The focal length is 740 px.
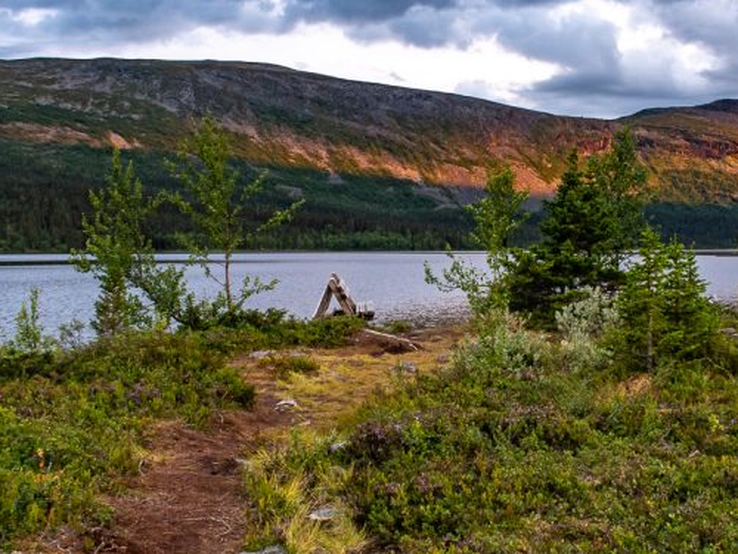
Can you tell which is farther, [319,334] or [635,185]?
[635,185]

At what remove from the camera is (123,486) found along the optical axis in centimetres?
958

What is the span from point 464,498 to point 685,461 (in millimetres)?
2599

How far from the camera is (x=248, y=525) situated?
28.8 ft

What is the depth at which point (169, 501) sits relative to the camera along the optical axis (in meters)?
9.61

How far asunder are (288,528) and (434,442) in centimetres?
242

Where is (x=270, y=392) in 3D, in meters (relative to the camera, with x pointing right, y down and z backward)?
(-2.09, 2.53, -16.75)

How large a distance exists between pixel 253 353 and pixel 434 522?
14159 mm

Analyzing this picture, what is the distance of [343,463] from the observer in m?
10.2

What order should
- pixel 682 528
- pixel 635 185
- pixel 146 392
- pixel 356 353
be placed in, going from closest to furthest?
1. pixel 682 528
2. pixel 146 392
3. pixel 356 353
4. pixel 635 185

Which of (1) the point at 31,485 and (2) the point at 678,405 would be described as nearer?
(1) the point at 31,485

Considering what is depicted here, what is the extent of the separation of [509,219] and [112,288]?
501 inches

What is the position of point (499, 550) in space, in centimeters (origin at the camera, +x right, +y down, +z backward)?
(121, 248, -668)

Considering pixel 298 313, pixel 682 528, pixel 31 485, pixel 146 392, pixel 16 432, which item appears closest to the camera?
pixel 682 528

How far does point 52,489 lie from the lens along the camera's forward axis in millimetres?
8620

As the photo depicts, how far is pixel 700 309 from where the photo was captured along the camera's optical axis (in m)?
13.8

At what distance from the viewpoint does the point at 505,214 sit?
23.2m

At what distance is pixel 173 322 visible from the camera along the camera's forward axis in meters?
30.5

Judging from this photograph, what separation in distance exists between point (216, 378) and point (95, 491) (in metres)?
6.37

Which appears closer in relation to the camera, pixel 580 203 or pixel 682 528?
pixel 682 528

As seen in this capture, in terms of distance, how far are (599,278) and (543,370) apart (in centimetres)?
1122

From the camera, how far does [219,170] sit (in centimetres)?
2553

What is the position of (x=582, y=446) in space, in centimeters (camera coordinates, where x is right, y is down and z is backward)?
(280, 222, -942)
